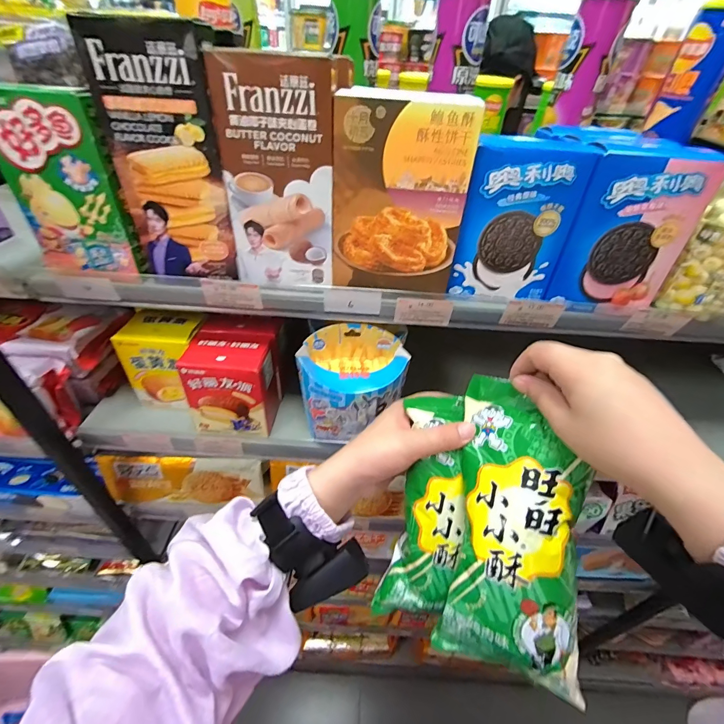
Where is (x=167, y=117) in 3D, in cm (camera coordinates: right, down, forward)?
(-14.7, -18.5, 27.9)

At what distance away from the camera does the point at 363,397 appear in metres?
0.384

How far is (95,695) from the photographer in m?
0.223

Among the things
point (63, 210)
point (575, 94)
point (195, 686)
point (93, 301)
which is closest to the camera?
point (195, 686)

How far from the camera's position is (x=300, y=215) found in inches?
12.70

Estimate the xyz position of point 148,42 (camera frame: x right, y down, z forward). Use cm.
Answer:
(-14.5, -21.7, 25.1)

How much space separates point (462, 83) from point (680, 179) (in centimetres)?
31.7

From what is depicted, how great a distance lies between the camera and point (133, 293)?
0.369m

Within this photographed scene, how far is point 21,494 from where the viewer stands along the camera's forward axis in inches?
20.53

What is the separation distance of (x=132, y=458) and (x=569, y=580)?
0.521m

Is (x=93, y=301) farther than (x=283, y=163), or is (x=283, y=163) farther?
(x=93, y=301)

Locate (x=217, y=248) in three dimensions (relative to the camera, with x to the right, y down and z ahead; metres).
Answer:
(-0.134, -0.105, 0.340)

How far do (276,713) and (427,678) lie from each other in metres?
0.628

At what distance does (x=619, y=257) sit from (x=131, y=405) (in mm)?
583

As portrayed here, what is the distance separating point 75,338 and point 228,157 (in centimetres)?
30.4

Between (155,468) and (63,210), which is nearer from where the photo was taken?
(63,210)

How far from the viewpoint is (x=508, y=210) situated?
31.7cm

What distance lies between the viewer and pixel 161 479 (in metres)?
0.515

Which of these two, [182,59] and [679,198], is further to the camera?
[679,198]

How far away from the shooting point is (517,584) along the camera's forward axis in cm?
24.4

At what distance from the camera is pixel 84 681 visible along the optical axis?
0.764 ft

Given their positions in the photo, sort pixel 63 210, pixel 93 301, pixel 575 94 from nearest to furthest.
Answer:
pixel 63 210 → pixel 93 301 → pixel 575 94

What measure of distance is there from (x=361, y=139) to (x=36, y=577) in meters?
1.013
